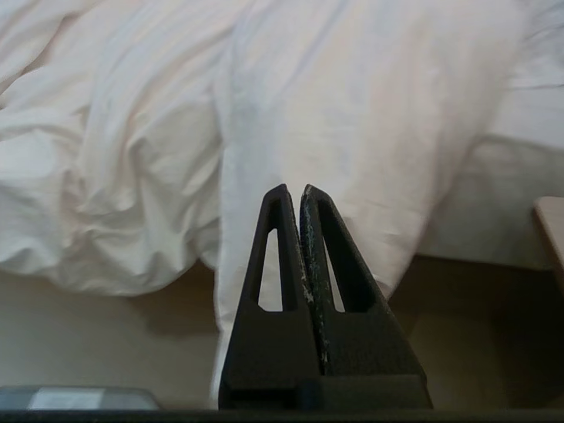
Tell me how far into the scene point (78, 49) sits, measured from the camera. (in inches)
21.6 in.
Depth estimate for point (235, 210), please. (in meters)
0.410 m.
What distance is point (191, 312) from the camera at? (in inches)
35.5 in.
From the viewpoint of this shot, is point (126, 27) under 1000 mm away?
Yes.
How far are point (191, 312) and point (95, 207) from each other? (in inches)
19.5 in.
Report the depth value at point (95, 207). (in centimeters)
47.3 cm.
